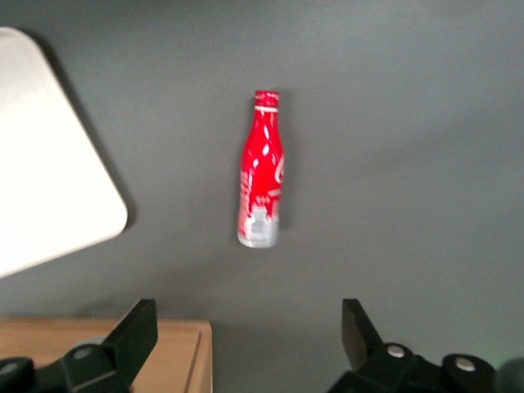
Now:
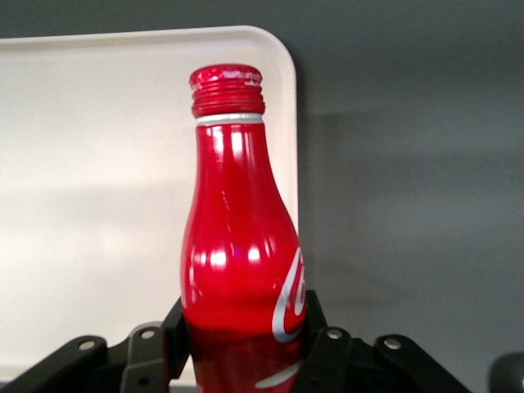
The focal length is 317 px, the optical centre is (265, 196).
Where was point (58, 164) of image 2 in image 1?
out of view
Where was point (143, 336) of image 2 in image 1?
on the gripper
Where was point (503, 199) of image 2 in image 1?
[188, 75]
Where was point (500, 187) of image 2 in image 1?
[183, 69]
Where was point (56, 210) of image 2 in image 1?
out of view
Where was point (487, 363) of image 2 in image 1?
[227, 174]
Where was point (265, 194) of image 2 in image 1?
moved
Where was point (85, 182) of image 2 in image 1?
out of view
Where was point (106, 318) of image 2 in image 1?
[10, 225]
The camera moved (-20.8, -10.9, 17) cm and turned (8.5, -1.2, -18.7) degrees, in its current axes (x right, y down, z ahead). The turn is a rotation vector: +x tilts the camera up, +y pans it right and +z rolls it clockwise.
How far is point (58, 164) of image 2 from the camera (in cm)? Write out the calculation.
Same point in image 1: out of view, so can't triangulate
Estimated depth: about 23.7 cm
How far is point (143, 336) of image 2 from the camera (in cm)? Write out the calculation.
Same point in image 1: it moves with the camera, so can't triangulate
Estimated depth: about 10.5 cm
